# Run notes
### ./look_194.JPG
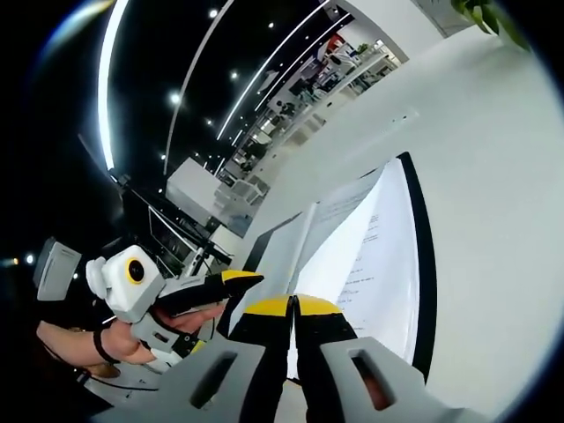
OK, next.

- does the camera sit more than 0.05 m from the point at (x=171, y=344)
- Yep.
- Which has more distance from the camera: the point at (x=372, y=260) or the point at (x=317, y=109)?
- The point at (x=317, y=109).
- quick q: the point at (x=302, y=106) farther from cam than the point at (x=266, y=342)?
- Yep.
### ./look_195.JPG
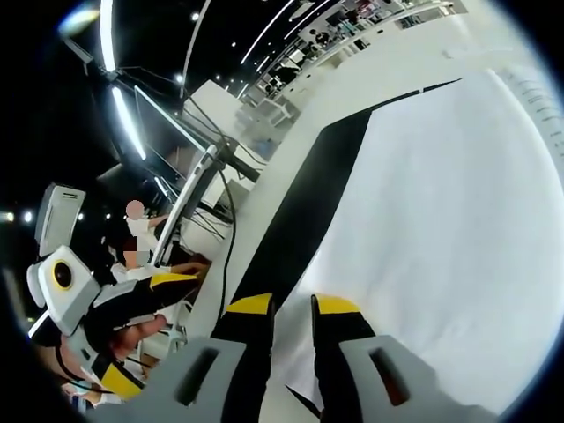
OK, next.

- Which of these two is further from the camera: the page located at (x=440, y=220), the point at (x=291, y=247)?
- The point at (x=291, y=247).
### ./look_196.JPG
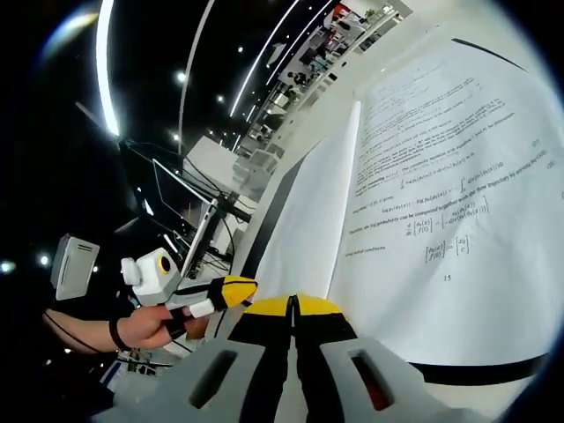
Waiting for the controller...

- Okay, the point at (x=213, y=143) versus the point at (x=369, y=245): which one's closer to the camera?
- The point at (x=369, y=245).
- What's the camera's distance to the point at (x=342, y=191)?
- 0.16 m.
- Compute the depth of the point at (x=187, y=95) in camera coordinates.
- 2.81 m.
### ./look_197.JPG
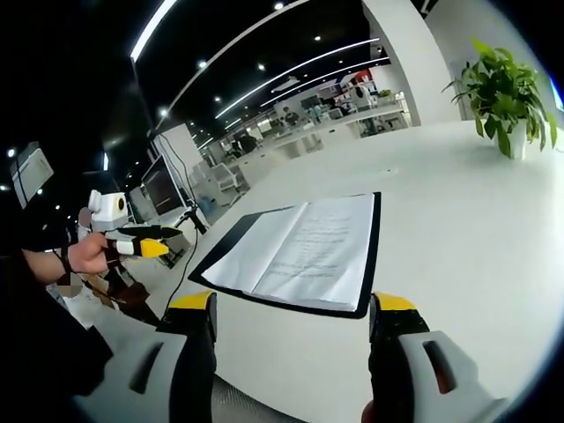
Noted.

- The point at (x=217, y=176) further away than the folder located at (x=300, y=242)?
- Yep.
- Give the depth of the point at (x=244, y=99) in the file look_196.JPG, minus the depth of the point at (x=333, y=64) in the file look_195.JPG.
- 2.56 m.
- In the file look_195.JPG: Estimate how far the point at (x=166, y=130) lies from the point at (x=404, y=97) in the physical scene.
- 0.44 m.
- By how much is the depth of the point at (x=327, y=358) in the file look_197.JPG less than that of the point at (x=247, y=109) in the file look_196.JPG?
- 4.40 m.
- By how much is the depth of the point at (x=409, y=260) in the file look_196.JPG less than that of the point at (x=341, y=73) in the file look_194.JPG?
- 3.20 m.
